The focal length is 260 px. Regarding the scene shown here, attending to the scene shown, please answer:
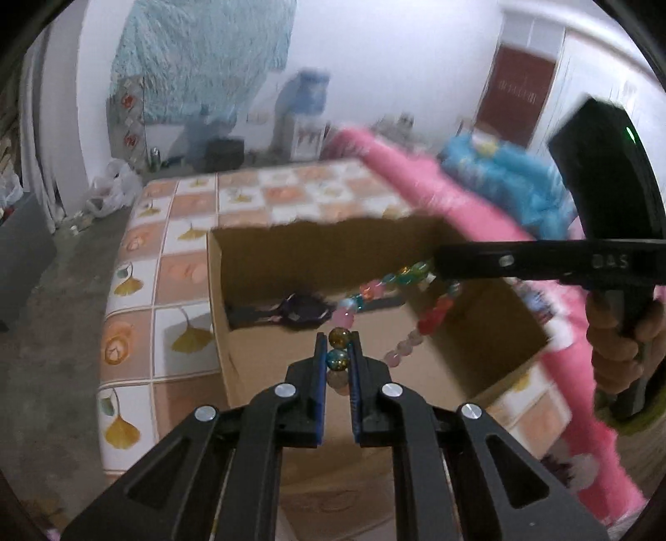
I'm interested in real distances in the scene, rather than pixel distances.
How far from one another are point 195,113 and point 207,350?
192.5 centimetres

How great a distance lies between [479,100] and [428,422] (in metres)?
3.31

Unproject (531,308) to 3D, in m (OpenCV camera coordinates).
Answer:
(0.221, 0.031, 0.222)

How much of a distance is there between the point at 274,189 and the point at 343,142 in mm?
452

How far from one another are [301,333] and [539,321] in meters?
0.27

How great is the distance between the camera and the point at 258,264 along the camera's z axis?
25.6cm

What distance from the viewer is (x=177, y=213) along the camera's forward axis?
15.76 inches

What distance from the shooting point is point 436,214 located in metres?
0.32

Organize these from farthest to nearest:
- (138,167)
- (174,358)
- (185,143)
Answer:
(185,143)
(138,167)
(174,358)

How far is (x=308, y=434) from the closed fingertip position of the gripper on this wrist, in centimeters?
6.7

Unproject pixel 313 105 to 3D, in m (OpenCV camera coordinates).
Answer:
(-0.146, -1.289, 1.560)

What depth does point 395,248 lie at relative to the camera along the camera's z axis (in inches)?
13.28

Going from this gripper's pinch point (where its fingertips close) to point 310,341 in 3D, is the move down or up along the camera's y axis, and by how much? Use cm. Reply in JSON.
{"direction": "down", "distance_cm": 3.3}

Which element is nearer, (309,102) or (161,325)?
(161,325)

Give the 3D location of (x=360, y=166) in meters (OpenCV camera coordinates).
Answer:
(0.074, -0.314, 0.649)

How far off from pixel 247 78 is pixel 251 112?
29.4cm

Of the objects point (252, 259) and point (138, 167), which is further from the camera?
point (138, 167)

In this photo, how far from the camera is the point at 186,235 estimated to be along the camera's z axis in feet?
1.20

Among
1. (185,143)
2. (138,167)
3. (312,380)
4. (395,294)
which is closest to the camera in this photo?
(312,380)

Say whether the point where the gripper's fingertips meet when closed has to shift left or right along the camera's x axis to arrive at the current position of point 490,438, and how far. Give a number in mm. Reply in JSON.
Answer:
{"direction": "right", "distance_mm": 46}

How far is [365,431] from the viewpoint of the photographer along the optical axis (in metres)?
0.06

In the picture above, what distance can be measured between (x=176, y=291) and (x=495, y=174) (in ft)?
2.75

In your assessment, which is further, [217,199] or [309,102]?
[309,102]

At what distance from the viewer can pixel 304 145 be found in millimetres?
1753

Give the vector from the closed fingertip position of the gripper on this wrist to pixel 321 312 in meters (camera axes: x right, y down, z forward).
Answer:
(-0.014, 0.002, 0.165)

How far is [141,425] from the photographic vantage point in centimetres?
16.7

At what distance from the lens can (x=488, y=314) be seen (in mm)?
276
